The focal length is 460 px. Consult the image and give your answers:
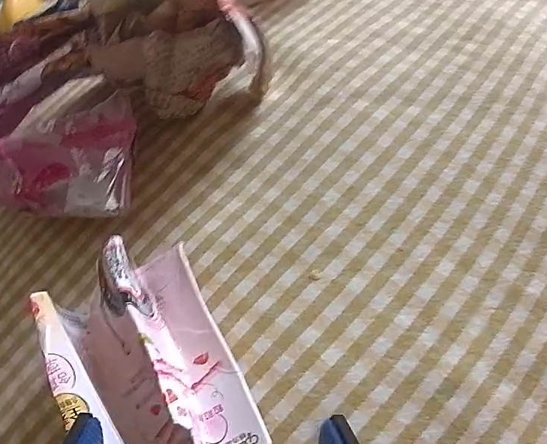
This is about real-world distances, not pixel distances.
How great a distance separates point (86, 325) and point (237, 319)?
53 millimetres

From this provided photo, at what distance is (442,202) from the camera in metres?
0.17

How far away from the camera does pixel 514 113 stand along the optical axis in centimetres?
18.1

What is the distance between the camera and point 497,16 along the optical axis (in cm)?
22.0

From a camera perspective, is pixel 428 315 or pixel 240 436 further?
pixel 428 315

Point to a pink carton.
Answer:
(178,399)

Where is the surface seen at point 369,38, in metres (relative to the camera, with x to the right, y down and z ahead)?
(0.052, -0.098, 0.229)

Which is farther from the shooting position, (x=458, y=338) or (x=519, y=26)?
(x=519, y=26)

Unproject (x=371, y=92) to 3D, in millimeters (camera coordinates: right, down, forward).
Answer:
(46, -61, 205)

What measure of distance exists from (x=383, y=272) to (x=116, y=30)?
0.497 ft

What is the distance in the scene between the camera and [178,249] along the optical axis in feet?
0.56

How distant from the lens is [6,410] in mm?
157

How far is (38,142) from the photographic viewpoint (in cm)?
19.6

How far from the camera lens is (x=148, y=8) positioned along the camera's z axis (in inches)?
7.10

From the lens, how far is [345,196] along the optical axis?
0.18 metres

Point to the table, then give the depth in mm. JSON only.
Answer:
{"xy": [471, 196], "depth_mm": 163}

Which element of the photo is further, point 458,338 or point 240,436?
point 458,338

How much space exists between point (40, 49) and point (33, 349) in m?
0.17

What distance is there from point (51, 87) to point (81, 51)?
0.081ft
